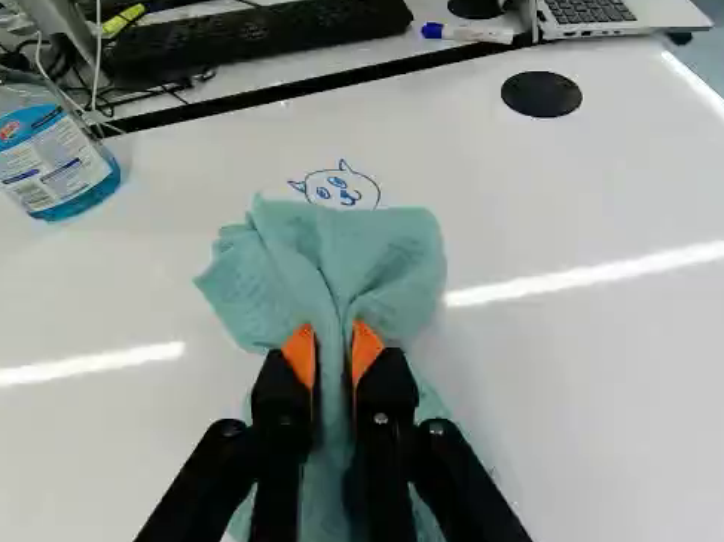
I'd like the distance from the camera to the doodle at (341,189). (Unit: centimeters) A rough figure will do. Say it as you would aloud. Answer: Thirty-nine centimetres.
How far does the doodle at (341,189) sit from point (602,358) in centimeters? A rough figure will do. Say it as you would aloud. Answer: Twenty-eight centimetres.
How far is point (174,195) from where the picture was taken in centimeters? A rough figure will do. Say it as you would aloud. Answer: Forty centimetres.
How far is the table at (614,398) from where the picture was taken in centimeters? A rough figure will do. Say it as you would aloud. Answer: Twenty-seven centimetres.
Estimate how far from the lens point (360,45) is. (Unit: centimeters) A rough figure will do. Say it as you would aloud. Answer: Fifty-two centimetres.
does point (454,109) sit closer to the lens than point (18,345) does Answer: No.
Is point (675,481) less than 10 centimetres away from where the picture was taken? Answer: No.
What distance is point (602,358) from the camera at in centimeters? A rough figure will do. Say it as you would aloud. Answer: Twenty-nine centimetres.
